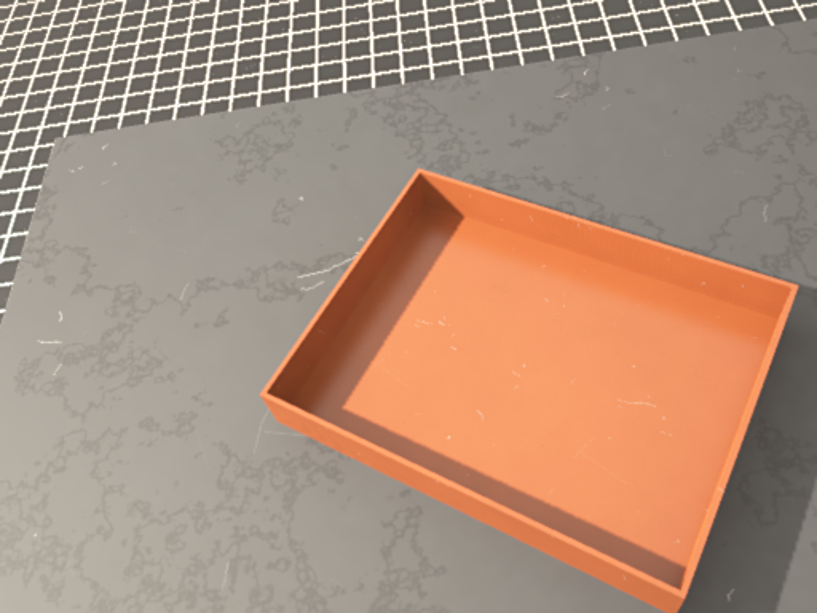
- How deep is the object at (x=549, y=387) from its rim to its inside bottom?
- Roughly 1.9cm
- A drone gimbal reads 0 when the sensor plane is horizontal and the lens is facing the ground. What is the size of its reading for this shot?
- Roughly 35°
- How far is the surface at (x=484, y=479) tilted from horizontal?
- Roughly 0°
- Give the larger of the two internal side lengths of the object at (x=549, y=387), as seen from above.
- Roughly 14.4cm
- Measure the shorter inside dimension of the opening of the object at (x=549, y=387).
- Roughly 11.1cm
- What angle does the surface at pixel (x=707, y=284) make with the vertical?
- Roughly 0°
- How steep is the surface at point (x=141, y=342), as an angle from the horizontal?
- Roughly 0°
